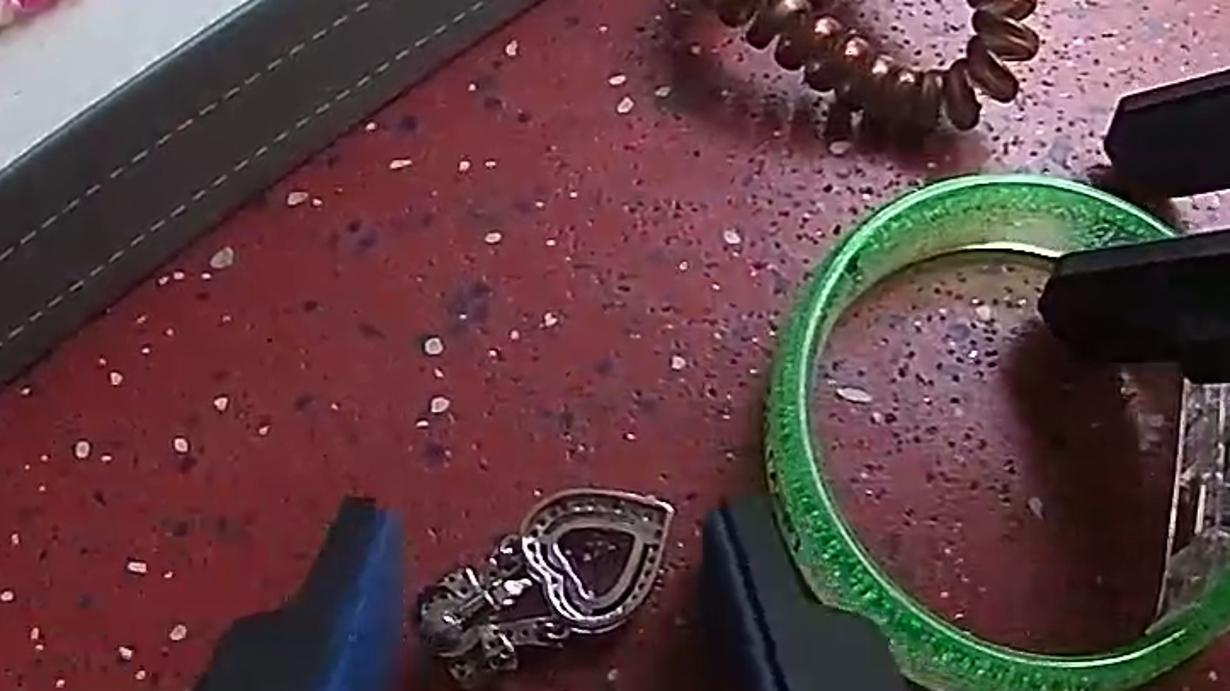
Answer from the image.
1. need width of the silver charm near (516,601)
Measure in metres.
About 0.016m.
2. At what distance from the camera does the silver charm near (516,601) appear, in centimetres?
The silver charm near (516,601) sits about 12.0cm away.
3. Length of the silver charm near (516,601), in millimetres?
I'd put the silver charm near (516,601) at 33mm.
